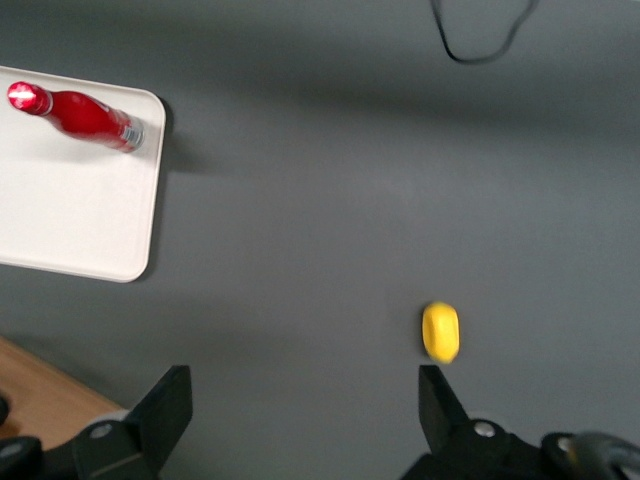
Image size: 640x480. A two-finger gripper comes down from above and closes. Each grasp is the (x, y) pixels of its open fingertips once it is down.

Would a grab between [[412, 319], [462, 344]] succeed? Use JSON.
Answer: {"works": true}

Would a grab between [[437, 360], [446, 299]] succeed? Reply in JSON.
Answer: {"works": true}

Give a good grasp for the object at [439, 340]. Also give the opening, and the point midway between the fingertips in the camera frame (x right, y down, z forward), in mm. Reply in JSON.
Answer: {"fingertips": [[424, 354], [453, 302]], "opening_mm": 85, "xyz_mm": [164, 127, 553]}

